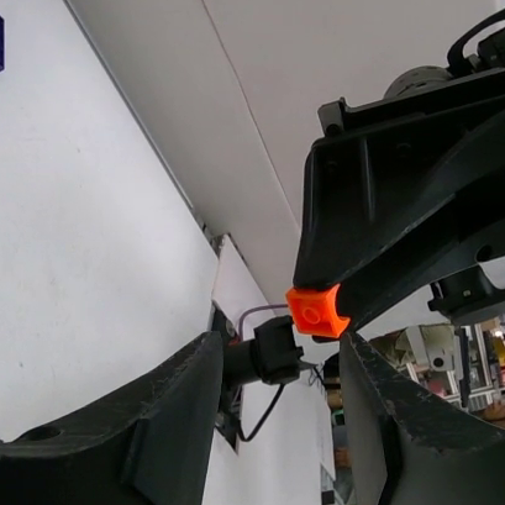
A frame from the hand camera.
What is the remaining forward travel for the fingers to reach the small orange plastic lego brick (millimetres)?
Roughly 9mm.

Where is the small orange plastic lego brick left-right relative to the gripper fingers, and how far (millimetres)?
Roughly 11mm right for the small orange plastic lego brick.

